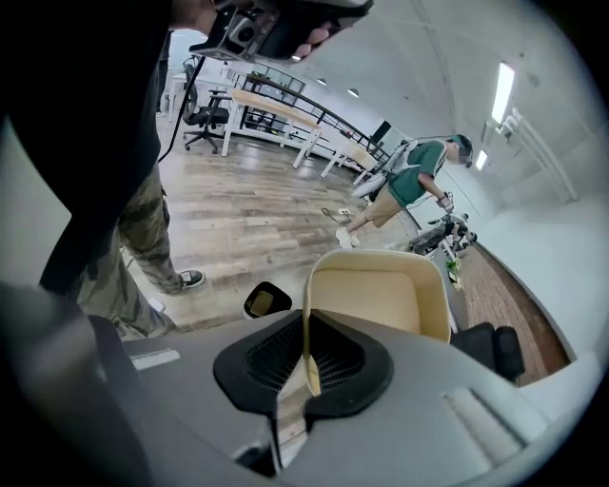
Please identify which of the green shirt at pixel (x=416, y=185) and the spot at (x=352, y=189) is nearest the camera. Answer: green shirt at pixel (x=416, y=185)
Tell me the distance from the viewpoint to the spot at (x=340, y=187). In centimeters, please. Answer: 264
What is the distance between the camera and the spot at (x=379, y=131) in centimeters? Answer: 494
